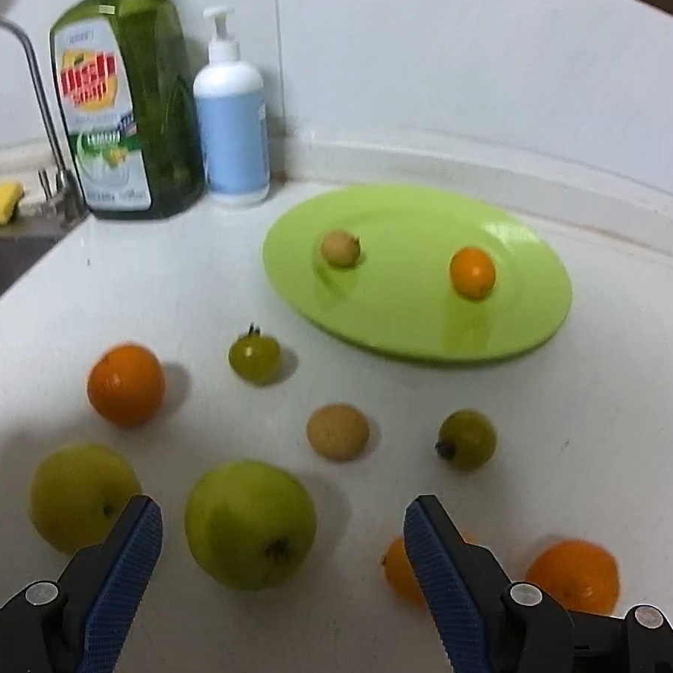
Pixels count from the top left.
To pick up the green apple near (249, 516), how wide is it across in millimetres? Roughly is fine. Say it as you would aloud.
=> forty-seven millimetres
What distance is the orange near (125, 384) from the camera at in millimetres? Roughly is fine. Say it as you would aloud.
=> two hundred fourteen millimetres
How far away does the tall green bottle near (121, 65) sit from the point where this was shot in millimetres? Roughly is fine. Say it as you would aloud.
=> two hundred eighty-four millimetres
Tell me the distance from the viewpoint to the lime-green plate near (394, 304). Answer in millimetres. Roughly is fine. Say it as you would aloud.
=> two hundred eighty-five millimetres
